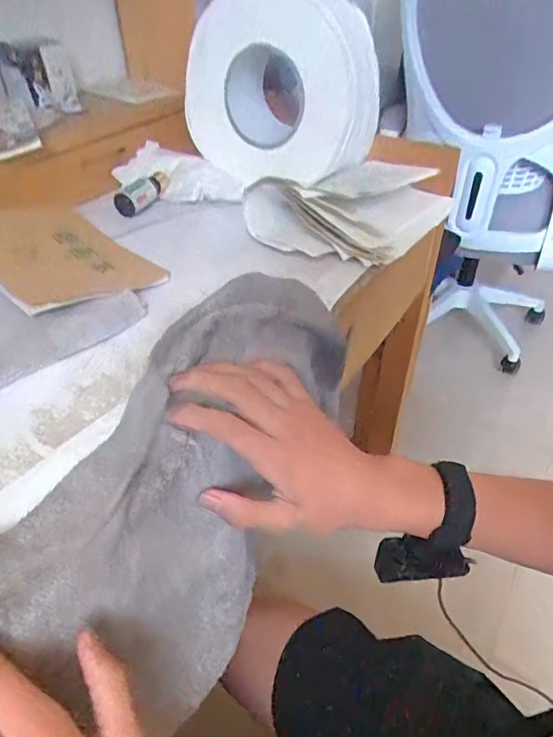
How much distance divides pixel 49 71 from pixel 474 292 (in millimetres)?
1280

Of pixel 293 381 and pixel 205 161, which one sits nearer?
pixel 293 381

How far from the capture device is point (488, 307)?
1.589 m

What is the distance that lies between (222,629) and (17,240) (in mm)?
397

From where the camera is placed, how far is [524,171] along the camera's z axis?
113.3 cm

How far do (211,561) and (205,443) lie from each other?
10.1cm

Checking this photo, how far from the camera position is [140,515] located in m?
0.287

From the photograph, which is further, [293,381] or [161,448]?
[293,381]

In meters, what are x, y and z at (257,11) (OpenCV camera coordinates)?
(-0.020, -0.380, 0.571)

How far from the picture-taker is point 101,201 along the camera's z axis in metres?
0.590

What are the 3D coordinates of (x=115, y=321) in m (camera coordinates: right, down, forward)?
(-0.129, -0.036, 0.408)

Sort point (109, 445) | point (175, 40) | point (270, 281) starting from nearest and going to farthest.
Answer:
point (109, 445), point (270, 281), point (175, 40)

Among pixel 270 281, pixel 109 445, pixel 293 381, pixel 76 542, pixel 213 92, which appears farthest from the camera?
pixel 213 92

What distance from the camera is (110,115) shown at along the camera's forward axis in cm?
72.5

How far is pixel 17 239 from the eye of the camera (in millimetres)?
488

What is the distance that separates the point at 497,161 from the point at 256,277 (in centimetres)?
96.2

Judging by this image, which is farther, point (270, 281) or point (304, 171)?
point (304, 171)

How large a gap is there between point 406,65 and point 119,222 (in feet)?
2.795

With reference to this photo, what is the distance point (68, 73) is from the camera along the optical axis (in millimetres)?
645

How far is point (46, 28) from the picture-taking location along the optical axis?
763 millimetres

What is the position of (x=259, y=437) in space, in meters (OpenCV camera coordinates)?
(-0.011, 0.046, 0.329)

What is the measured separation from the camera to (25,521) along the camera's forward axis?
0.266 m

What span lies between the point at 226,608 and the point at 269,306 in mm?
245
